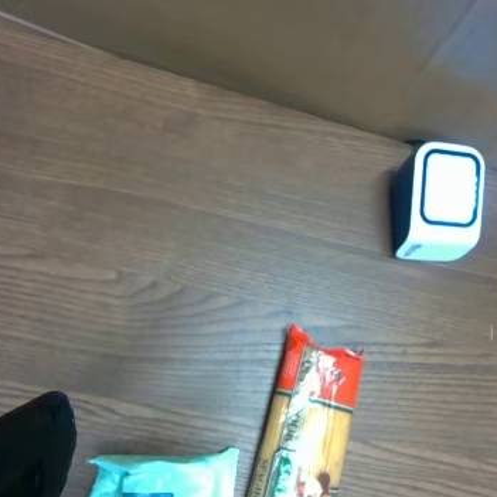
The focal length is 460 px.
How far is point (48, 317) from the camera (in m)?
0.448
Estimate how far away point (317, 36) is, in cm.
47.6
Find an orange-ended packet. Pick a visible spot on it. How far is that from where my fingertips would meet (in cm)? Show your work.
Where the fingertips would meet: at (306, 419), depth ≈ 9.5 cm
Orange-ended packet: at (296, 479), depth ≈ 42.9 cm
Forward = object depth - fingertip depth = 42.9 - 9.5 = 33.4 cm
Right of the fingertips ≈ -1.2 cm
Down from the fingertips ≈ 17.5 cm
Distance = sqrt(forward^2 + right^2 + down^2) = sqrt(33.4^2 + (-1.2)^2 + 17.5^2) = 37.7 cm
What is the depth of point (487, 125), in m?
0.561
